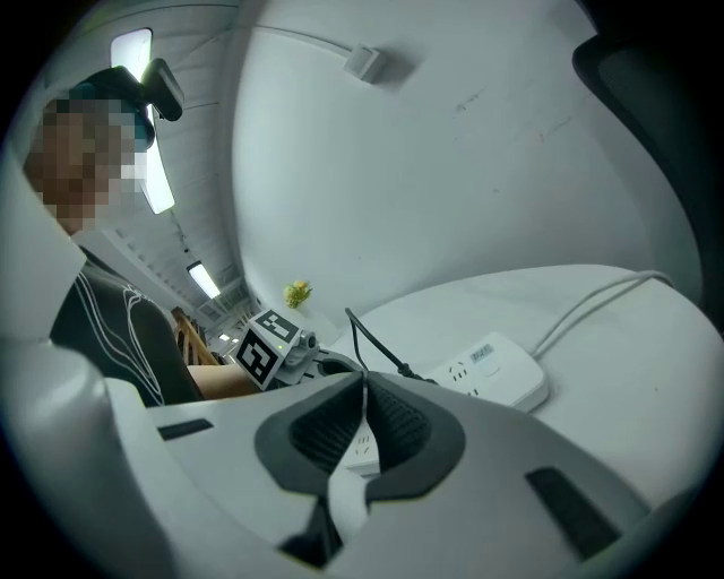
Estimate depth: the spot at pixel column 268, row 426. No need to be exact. 4 cm
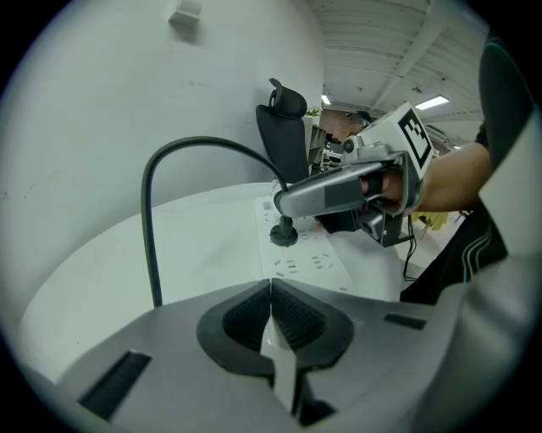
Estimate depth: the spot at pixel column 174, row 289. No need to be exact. 13 cm
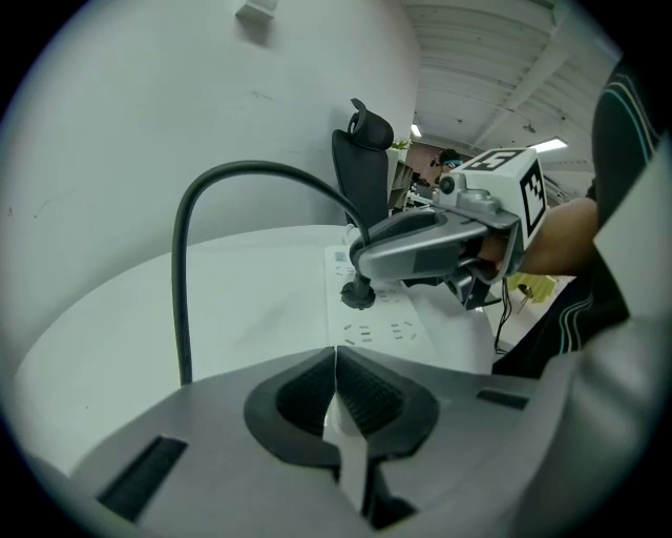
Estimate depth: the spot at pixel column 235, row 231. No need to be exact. 40 cm
